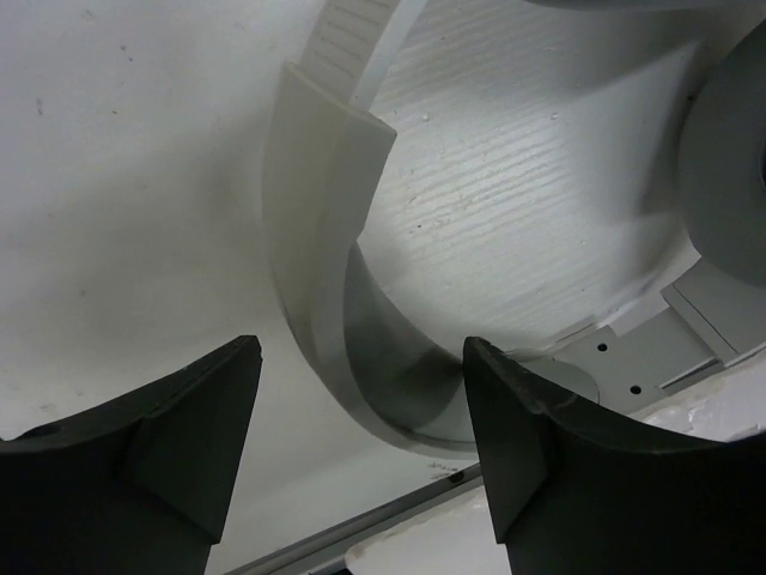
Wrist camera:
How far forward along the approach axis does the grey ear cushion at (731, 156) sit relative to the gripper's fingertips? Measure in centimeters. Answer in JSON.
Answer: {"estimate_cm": 5}
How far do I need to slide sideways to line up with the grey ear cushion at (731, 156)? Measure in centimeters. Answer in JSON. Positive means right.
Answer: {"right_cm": 12}
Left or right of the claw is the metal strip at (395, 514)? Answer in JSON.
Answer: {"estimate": "right"}
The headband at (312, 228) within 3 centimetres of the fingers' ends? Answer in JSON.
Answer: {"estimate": false}
